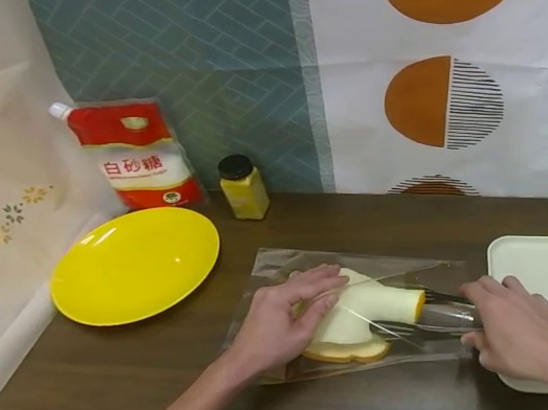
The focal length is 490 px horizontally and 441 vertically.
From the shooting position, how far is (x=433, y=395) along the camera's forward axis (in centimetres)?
49.8

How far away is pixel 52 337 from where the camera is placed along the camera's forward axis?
2.194ft

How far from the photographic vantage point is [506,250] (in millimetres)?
571

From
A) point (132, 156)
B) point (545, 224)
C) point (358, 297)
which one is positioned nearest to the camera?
point (358, 297)

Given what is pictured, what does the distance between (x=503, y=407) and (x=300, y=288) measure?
242mm

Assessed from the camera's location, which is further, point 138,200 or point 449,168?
point 138,200

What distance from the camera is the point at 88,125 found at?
27.33 inches

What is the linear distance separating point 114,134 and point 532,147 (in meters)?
0.539

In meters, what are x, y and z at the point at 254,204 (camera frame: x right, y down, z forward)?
(-0.025, -0.001, 0.719)

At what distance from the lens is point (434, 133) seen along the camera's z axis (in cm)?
63.0

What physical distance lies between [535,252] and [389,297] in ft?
0.661

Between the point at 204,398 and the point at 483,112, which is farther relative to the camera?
the point at 483,112

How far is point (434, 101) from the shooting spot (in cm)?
59.3

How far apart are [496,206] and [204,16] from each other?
468 mm

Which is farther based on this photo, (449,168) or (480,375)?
(449,168)

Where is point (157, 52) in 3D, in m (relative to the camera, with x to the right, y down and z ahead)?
(-0.125, -0.187, 0.589)

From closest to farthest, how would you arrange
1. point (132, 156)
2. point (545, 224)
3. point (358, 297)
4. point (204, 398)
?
point (204, 398)
point (358, 297)
point (545, 224)
point (132, 156)

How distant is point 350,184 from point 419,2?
0.318 metres

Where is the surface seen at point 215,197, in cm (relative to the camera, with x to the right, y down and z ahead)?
(-8.4, -1.3, 78.9)

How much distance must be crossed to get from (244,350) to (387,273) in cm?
17.9

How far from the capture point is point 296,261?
657mm

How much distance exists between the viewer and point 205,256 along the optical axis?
679mm

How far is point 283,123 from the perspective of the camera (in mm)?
656
